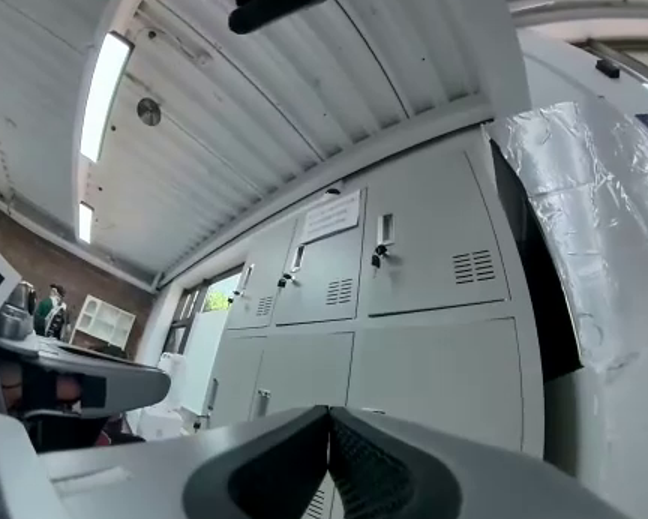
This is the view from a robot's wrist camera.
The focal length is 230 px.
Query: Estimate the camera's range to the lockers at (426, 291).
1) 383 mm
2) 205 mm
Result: 1) 383 mm
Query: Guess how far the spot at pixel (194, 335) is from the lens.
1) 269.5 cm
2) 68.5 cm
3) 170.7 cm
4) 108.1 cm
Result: 1) 269.5 cm
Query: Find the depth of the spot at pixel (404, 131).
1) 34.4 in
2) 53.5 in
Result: 2) 53.5 in
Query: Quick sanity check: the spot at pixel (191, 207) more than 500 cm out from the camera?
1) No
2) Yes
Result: 1) No
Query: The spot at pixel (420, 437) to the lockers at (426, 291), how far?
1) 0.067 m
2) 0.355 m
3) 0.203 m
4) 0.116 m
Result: 2) 0.355 m
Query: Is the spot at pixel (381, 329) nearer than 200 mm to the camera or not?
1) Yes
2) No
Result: 2) No
